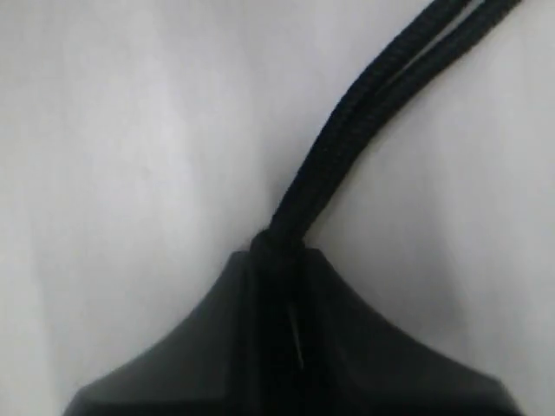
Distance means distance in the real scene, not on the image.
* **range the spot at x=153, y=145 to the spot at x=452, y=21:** 9.3 cm
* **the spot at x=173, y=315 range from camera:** 13.3 cm
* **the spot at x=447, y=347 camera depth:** 12.7 cm
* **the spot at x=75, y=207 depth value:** 13.3 cm
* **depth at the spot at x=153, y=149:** 13.0 cm
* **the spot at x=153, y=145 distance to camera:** 13.0 cm
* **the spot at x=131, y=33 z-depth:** 12.8 cm
